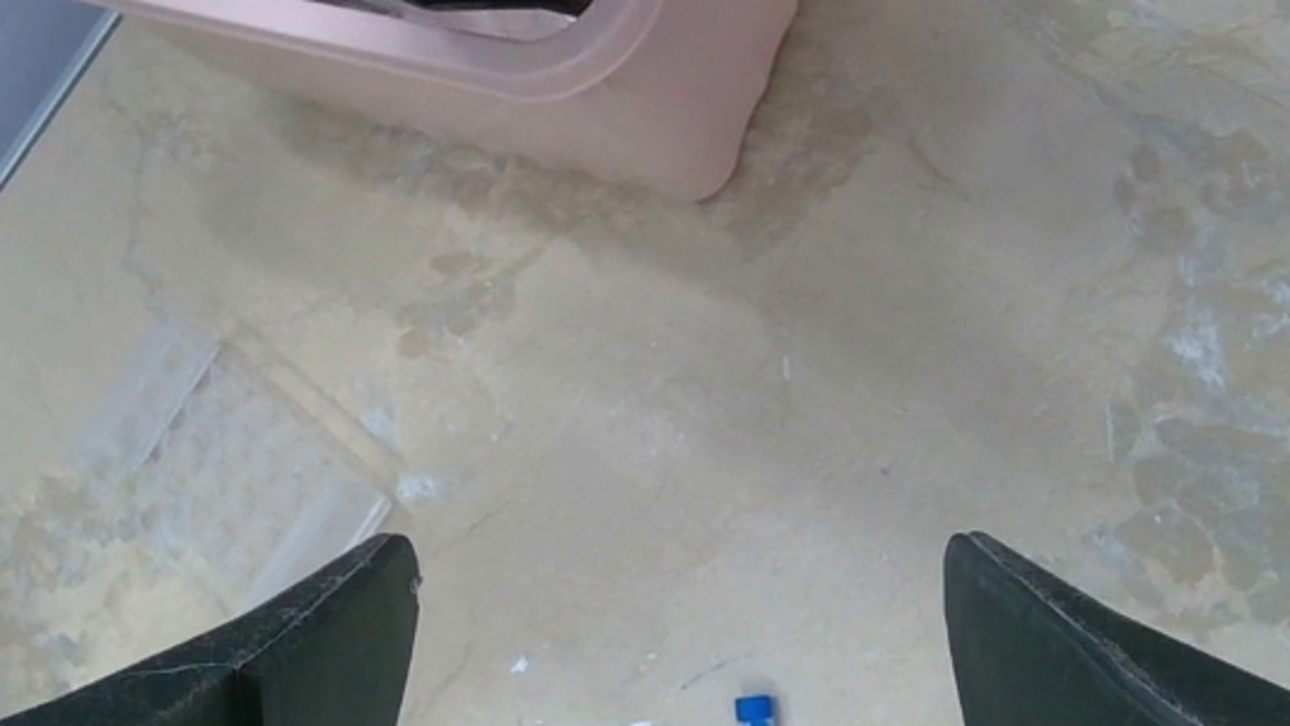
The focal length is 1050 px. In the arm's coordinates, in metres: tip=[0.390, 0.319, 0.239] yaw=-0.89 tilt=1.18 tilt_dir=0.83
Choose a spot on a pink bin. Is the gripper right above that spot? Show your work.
Pink bin: pixel (702, 13)
Going straight down, the gripper lands at: (908, 648)
Offset right in the image ≈ -0.036 m
Offset up in the image ≈ 0.184 m
Image right, in the arm's axes = (cos(yaw), sin(yaw)) = (cos(-0.89), sin(-0.89)) = (0.629, -0.777)
Image up, in the arm's axes = (-sin(yaw), cos(yaw)) = (0.777, 0.629)
Move = offset right × image right + offset up × image up = -0.036 × (0.629, -0.777) + 0.184 × (0.777, 0.629) = (0.120, 0.144) m
Target = tip + move = (0.390, 0.319) + (0.120, 0.144) = (0.510, 0.463) m
Length of the move = √(0.120² + 0.144²) = 0.187 m
Lined up (within 0.02 m)? 0.187 ≥ 0.02, so no
